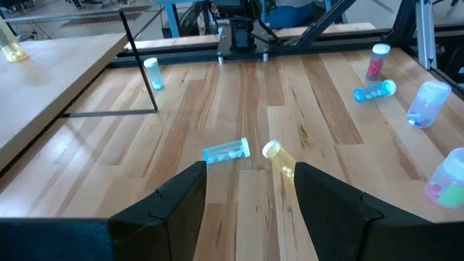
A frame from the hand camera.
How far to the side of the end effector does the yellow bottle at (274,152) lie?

44 millimeters right

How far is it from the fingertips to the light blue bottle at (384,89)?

390 millimeters

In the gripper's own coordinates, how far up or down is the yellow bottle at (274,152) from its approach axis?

77 millimeters down

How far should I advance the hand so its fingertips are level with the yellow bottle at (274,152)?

190 millimeters

